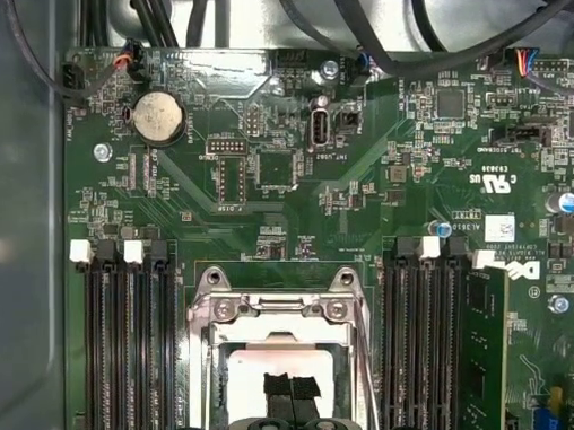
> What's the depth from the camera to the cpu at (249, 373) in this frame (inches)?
7.1
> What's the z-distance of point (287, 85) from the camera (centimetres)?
19.1
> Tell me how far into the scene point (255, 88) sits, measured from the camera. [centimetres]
19.0
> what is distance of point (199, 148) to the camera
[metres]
0.188
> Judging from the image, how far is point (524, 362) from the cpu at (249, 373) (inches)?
4.8
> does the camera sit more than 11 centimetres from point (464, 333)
Yep.
